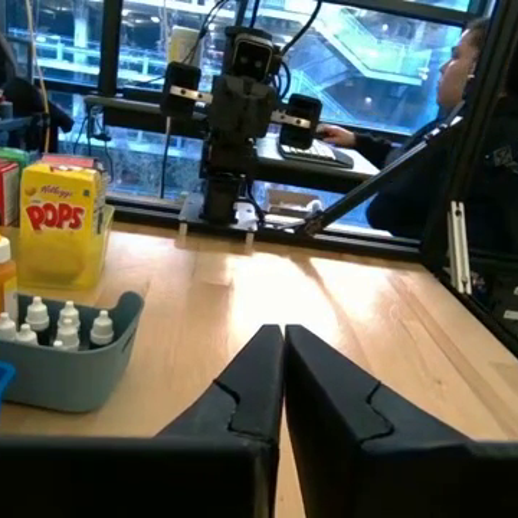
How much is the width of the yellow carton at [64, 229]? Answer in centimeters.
8.6 cm.
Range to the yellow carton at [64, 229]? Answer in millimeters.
491 mm.
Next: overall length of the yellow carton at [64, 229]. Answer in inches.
5.2 in.
